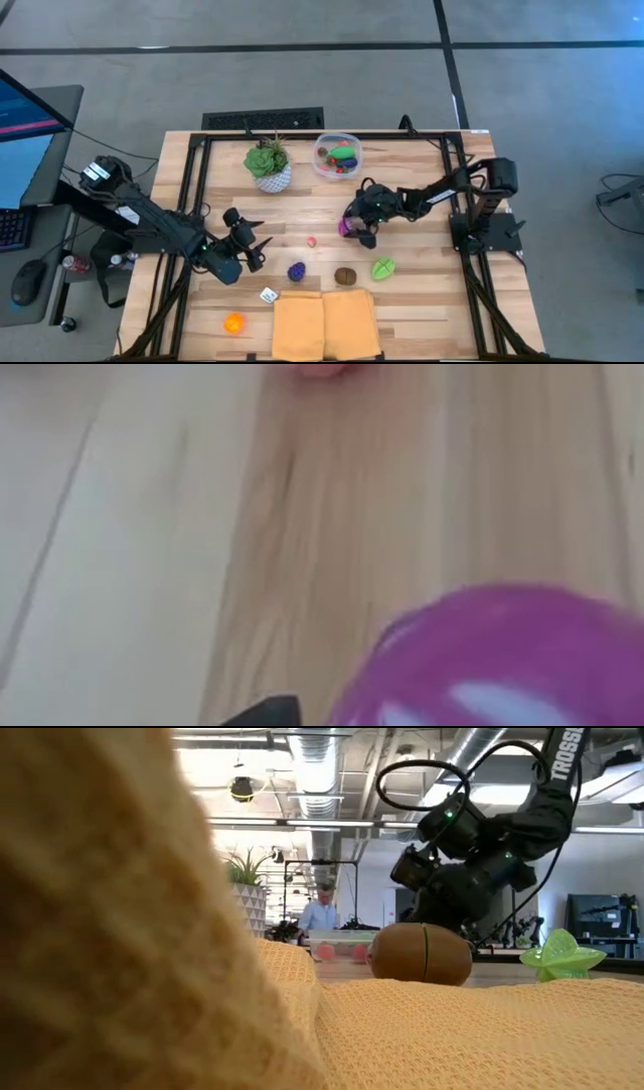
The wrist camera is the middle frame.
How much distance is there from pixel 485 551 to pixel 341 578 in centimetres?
2.8

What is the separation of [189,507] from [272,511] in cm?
2.0

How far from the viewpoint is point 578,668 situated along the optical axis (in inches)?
3.30

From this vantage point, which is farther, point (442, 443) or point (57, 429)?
point (57, 429)

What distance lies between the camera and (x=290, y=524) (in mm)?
165

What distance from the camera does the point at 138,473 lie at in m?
0.189

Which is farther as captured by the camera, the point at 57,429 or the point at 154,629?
the point at 57,429

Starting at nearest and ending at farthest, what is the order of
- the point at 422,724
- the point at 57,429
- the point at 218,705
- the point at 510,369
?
the point at 422,724
the point at 218,705
the point at 510,369
the point at 57,429

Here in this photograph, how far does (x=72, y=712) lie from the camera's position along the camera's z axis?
156 millimetres

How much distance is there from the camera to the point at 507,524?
14.6 cm

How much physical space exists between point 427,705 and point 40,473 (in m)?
0.142

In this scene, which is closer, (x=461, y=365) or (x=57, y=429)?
(x=461, y=365)

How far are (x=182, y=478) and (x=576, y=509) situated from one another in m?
0.087

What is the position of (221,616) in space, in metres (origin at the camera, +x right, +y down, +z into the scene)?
(-0.018, 0.014, 0.157)

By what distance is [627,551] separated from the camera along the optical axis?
134 millimetres

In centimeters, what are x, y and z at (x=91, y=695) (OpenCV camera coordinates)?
(-4.2, 2.8, 15.7)

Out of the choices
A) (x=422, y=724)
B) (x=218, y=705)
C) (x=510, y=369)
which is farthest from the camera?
(x=510, y=369)

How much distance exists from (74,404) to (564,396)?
0.121m

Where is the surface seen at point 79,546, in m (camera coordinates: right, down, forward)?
(-0.050, 0.001, 0.182)

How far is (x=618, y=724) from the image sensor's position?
0.261ft

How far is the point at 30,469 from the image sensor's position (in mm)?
202

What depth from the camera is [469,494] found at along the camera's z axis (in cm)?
15.3
